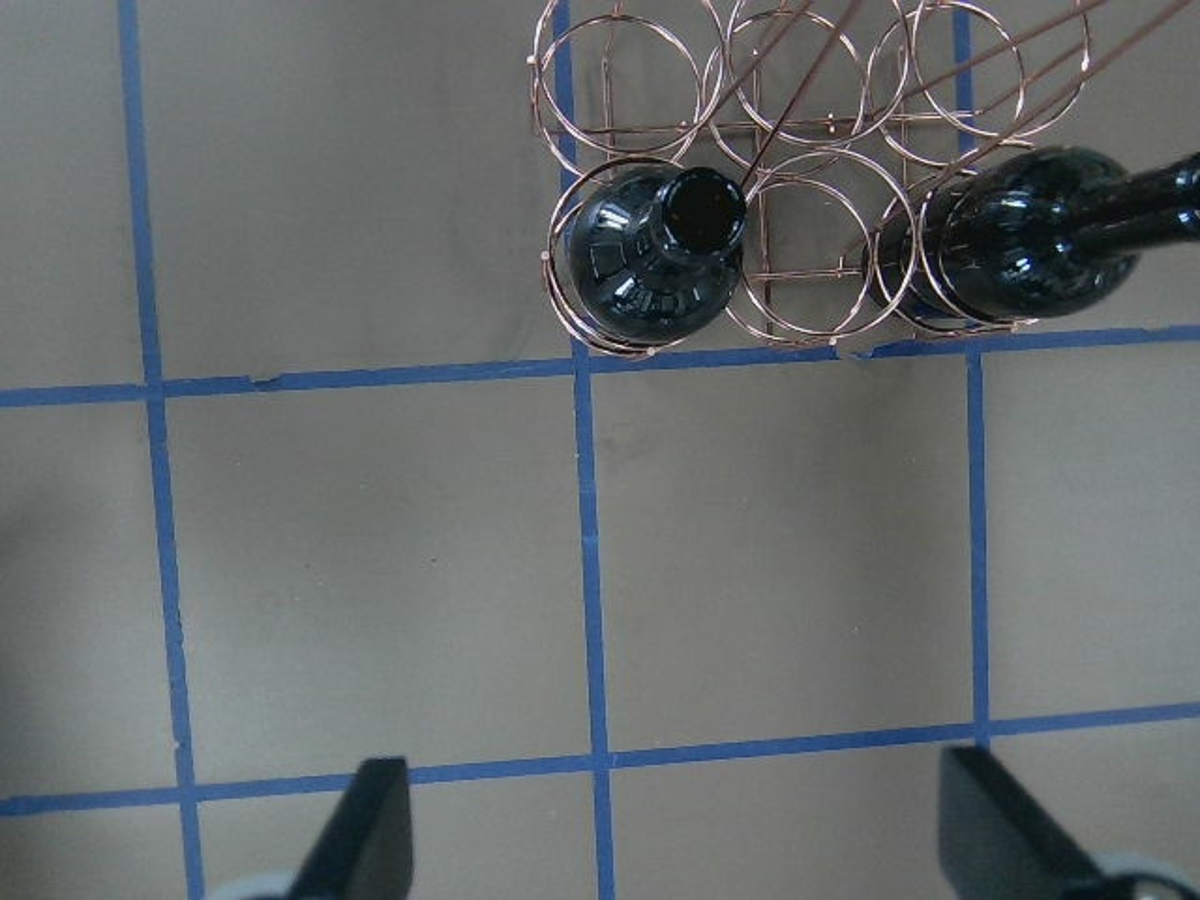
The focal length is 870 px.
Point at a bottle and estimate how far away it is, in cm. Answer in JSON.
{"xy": [657, 235], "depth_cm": 26.5}
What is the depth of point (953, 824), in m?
0.140
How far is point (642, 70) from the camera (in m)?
0.505
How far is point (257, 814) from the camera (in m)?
0.516
